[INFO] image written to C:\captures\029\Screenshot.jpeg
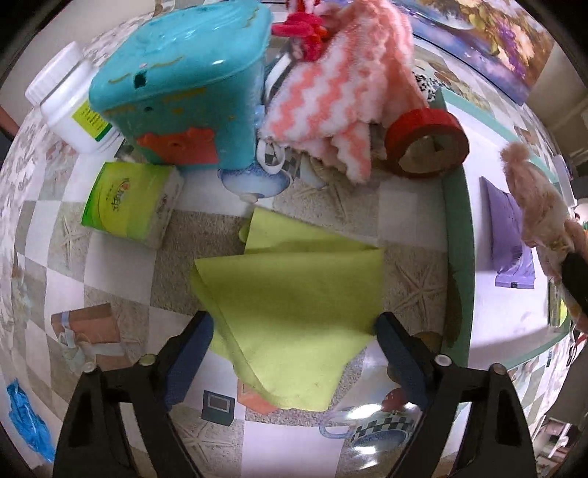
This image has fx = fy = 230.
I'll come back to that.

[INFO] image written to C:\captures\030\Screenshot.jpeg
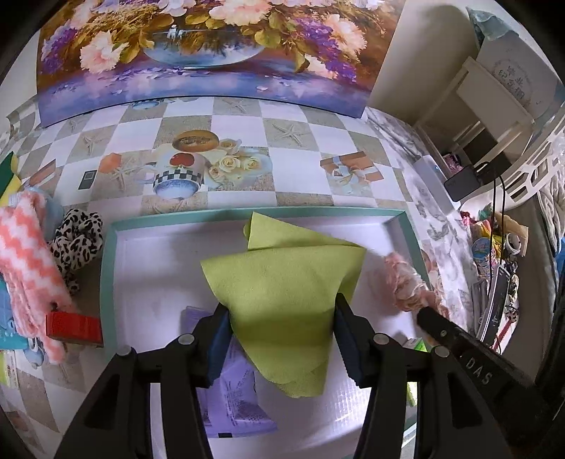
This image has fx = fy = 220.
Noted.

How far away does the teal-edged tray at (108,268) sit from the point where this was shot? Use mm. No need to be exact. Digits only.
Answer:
120
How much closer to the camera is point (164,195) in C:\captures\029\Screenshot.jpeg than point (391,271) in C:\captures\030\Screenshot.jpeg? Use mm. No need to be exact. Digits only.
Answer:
74
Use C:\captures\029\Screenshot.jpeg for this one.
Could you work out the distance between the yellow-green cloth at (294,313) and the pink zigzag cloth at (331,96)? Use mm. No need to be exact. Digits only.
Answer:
111
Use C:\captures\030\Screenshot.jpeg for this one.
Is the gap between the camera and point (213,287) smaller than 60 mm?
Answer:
No.
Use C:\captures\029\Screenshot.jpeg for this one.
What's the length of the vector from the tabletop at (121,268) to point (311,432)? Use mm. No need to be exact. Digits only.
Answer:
161
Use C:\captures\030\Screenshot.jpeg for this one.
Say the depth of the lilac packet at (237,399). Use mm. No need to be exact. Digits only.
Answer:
114
